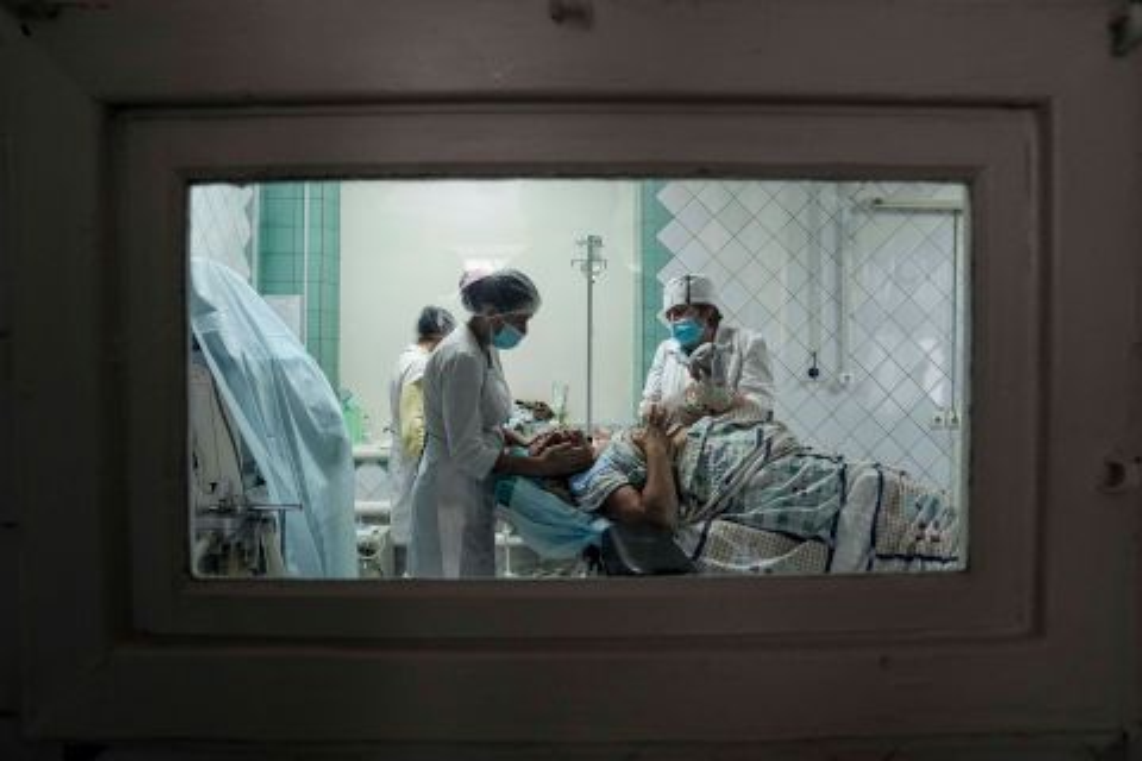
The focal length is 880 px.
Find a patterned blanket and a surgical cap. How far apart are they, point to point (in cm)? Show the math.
Patterned blanket: at (786, 505), depth ≈ 237.3 cm
Surgical cap: at (498, 291), depth ≈ 266.6 cm
Difference across the image ≈ 101.0 cm
Depth difference = 266.6 - 237.3 = 29.3 cm
Straight-line distance = √(difference across the image² + depth difference²) = √(101.0² + 29.3²) = 105.2 cm
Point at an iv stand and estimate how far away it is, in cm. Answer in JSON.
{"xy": [591, 274], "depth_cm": 390.1}
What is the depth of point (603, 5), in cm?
136.9
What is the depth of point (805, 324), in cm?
400.9
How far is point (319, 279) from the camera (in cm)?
395.6
